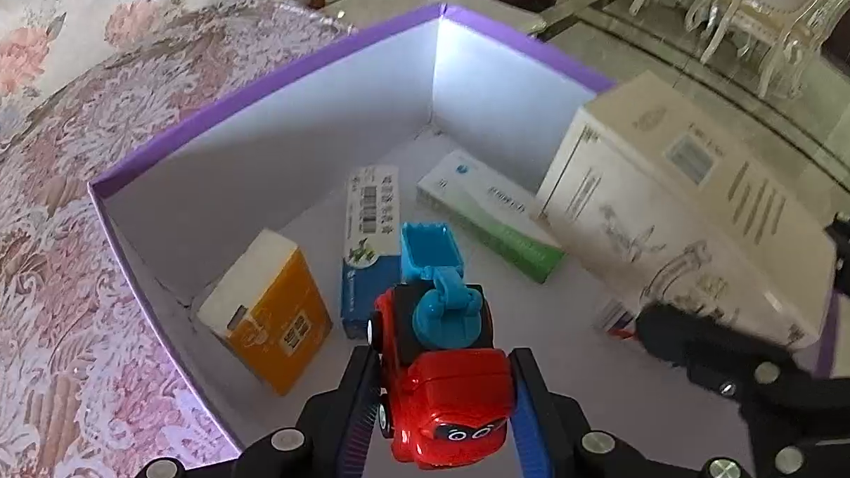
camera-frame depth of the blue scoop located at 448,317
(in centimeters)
11 cm
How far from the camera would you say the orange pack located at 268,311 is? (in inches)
7 in
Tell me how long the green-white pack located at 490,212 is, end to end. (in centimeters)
11 cm
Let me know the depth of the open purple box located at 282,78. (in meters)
0.20 m
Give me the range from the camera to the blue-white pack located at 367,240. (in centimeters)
24 cm
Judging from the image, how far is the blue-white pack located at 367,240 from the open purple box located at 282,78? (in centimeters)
10 cm
